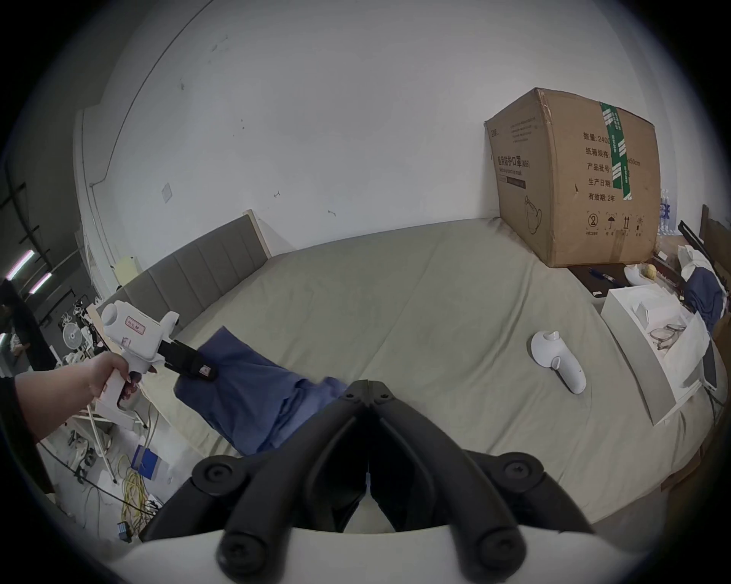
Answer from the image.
Tell me how far into the scene the surface at column 212, row 197 sits, measured from the camera.
=> 1343 millimeters.
Tell me how far into the scene the surface at column 215, row 453 sits, measured from the camera.
=> 263 millimeters.
Tell me how far into the scene the surface at column 427, row 153 sits, measured from the camera.
=> 902 millimeters.
Tell me how far into the scene the surface at column 423, row 316 sits, measured from the camera.
=> 462 millimeters.
